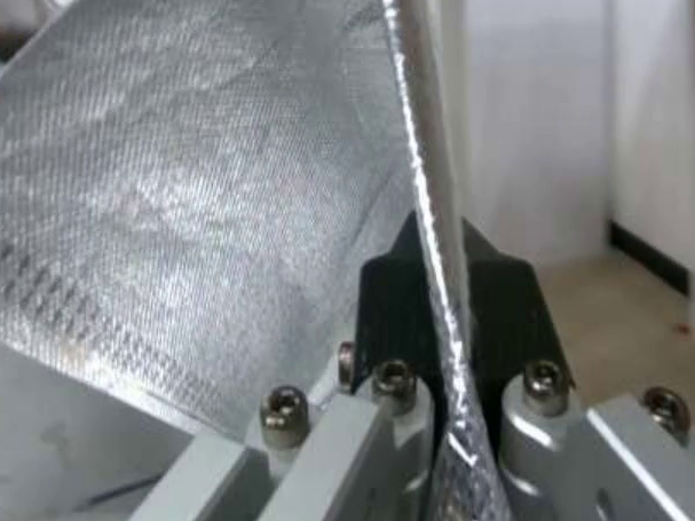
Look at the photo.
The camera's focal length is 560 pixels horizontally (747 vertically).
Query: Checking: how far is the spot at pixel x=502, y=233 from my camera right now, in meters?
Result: approximately 1.449 meters
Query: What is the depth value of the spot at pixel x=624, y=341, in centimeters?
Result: approximately 112.7 centimeters
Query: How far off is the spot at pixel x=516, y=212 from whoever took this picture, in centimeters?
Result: approximately 144.7 centimeters
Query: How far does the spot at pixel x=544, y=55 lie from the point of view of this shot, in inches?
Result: approximately 53.4 inches
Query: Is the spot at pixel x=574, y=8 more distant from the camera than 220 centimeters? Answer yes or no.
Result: no
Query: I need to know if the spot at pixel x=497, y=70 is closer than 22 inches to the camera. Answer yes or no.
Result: no
